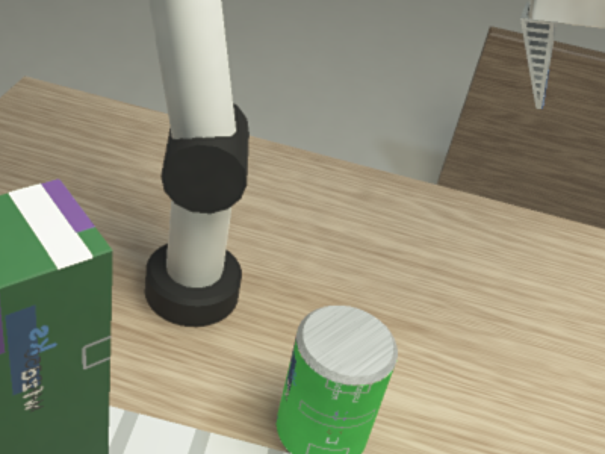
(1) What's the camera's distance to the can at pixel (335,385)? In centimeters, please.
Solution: The depth is 54.3 cm.
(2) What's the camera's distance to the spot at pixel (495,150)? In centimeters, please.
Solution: The depth is 181.4 cm.
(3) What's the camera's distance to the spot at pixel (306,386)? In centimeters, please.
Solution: The depth is 56.0 cm.
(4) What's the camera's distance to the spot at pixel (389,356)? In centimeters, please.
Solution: The depth is 56.1 cm.
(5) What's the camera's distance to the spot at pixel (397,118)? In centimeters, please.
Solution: The depth is 231.4 cm.
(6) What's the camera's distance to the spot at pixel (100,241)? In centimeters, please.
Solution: The depth is 33.7 cm.
